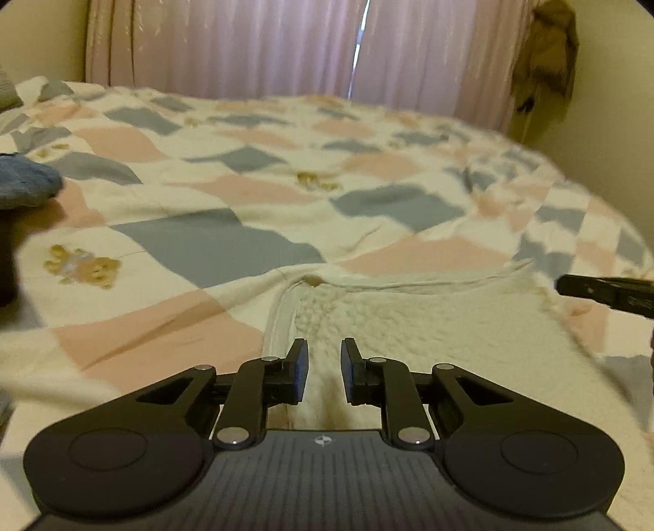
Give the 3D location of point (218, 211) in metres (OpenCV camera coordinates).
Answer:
(-0.122, -0.074, 0.326)

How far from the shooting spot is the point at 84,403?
0.443 ft

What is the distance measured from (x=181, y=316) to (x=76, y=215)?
7.28 inches

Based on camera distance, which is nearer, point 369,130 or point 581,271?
point 581,271

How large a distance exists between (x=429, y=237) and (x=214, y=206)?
26.4 cm

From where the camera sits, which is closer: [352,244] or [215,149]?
[352,244]

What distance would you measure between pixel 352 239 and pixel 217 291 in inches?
6.90

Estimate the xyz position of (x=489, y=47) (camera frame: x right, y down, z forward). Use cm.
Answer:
(104.0, -146.7, 131.7)

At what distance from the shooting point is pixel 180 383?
0.08 metres

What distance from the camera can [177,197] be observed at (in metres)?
0.32

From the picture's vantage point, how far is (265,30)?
3.846 feet

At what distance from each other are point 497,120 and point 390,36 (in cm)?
93.9

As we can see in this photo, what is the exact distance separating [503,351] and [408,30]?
1.81 m

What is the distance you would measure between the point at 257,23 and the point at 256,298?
63.67 inches

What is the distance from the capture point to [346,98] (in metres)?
1.51

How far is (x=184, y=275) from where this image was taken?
24.2 centimetres

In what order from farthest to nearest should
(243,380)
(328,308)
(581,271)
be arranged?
1. (581,271)
2. (328,308)
3. (243,380)

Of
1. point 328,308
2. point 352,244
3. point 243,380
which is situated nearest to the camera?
point 243,380

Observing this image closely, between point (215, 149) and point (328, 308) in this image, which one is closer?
point (328, 308)

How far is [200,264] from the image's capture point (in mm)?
258

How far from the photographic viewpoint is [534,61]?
1173mm

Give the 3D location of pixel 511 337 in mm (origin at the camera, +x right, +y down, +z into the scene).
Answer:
(147, 48, 208)

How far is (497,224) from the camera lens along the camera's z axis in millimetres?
427
